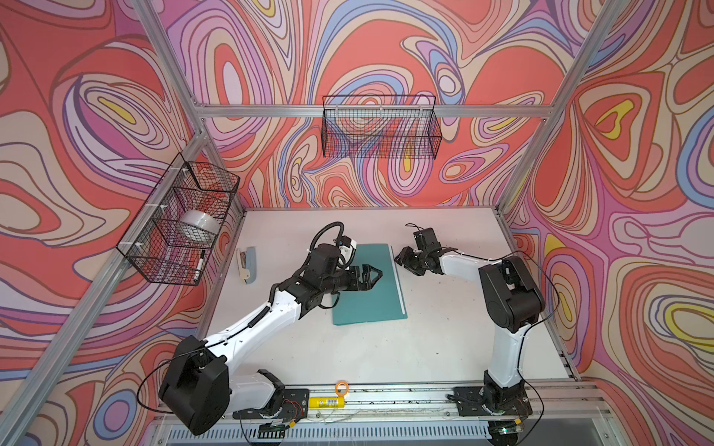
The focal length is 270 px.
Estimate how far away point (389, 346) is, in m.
0.86
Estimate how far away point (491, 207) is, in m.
1.28
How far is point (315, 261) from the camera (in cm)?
61.4
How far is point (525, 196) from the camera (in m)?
1.12
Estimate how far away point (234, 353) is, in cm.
43.5
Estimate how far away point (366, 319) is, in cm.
90.3
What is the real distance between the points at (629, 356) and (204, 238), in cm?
113.6
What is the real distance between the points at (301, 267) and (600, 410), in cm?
89.6
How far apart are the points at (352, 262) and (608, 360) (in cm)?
73.3
